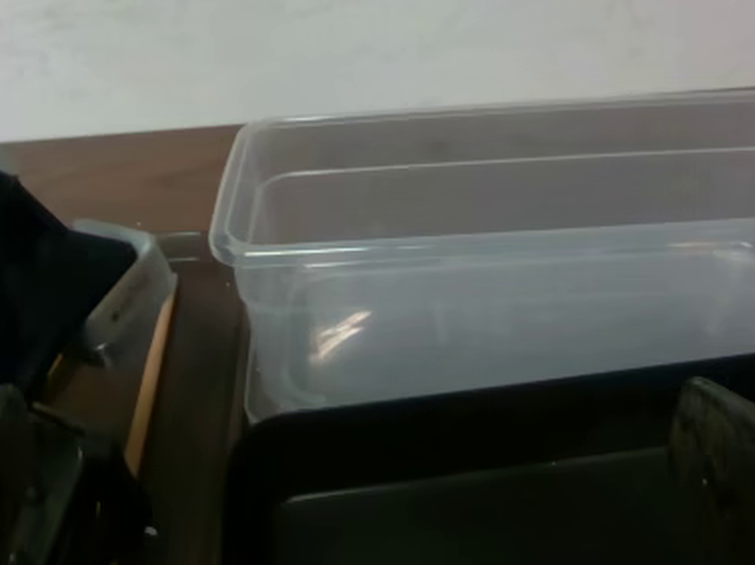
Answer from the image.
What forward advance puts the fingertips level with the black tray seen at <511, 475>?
Approximately 5.0 inches.
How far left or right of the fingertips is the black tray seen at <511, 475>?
2.8 inches to the right.
